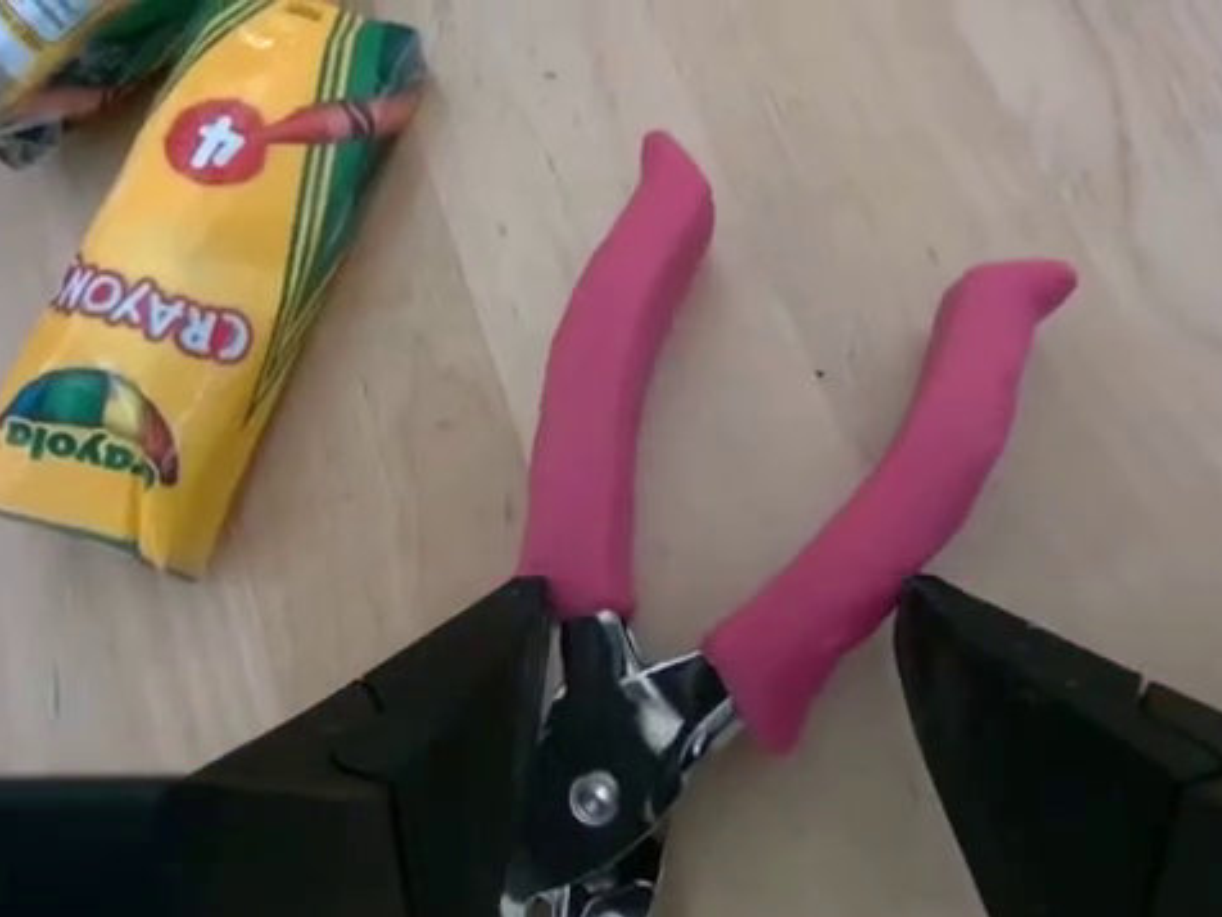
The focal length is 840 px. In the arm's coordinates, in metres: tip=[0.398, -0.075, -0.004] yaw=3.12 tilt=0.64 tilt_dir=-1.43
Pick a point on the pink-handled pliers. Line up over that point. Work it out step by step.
Pink-handled pliers: at (861, 566)
Where the gripper would land: (720, 610)
Gap right in the image ≈ 0.015 m
Gap up in the image ≈ 0.001 m
Image right, in the arm's axes = (cos(yaw), sin(yaw)) = (cos(3.12), sin(3.12)) = (-1.000, 0.022)
Image up, in the arm's axes = (-sin(yaw), cos(yaw)) = (-0.022, -1.000)
Move = gap right × image right + gap up × image up = 0.015 × (-1.000, 0.022) + 0.001 × (-0.022, -1.000) = (-0.015, -0.001) m
Goal = tip + move = (0.398, -0.075) + (-0.015, -0.001) = (0.383, -0.076) m
Distance to move = √((-0.015)² + (-0.001)²) = 0.015 m
Lined up already (within 0.02 m)? 0.015 < 0.02, so yes
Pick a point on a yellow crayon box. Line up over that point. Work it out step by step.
Yellow crayon box: at (186, 306)
Where the gripper would land: (720, 610)
Gap right in the image ≈ -0.069 m
Gap up in the image ≈ 0.038 m
Image right, in the arm's axes = (cos(yaw), sin(yaw)) = (cos(3.12), sin(3.12)) = (-1.000, 0.022)
Image up, in the arm's axes = (-sin(yaw), cos(yaw)) = (-0.022, -1.000)
Move = gap right × image right + gap up × image up = -0.069 × (-1.000, 0.022) + 0.038 × (-0.022, -1.000) = (0.068, -0.040) m
Goal = tip + move = (0.398, -0.075) + (0.068, -0.040) = (0.466, -0.115) m
Distance to move = √(0.068² + (-0.040)²) = 0.079 m
Lined up already (within 0.02 m)? 0.079 ≥ 0.02, so no
